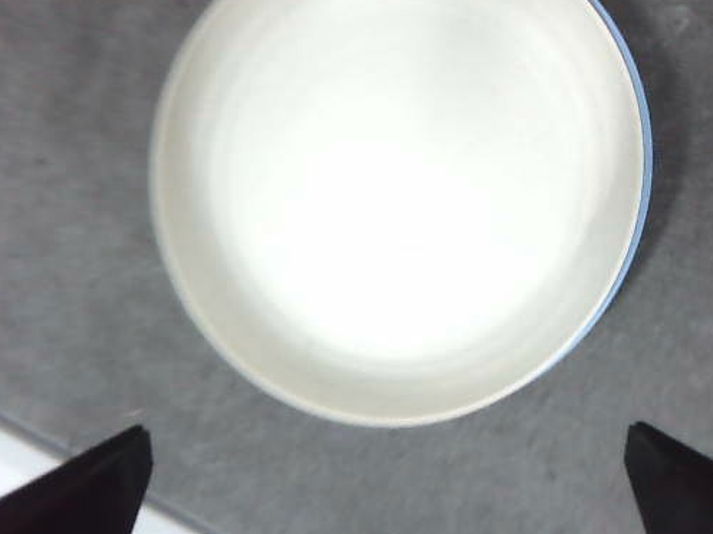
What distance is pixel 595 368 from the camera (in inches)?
10.70

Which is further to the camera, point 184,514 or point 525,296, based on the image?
point 184,514

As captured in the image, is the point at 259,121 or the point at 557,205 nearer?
the point at 557,205

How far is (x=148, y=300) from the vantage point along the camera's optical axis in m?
0.357

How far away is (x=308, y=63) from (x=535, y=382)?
0.178m

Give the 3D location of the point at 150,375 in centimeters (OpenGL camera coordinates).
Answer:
(-11.3, -6.0, -36.0)

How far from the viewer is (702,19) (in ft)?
0.827

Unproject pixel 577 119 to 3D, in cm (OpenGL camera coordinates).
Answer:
(9.0, 6.0, -26.3)

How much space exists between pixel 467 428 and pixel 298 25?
201 mm

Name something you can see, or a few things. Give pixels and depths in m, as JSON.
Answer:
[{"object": "white plate", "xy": [398, 178], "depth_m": 0.296}]

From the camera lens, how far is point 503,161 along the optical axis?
0.279 m

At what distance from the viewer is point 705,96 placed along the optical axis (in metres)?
0.253

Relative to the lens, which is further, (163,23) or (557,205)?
(163,23)

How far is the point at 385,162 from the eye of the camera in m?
0.298

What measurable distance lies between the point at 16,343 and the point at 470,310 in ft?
0.904

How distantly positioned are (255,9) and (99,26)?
10.2 centimetres

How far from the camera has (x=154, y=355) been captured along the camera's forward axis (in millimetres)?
358

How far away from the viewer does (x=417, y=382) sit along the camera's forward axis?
287mm
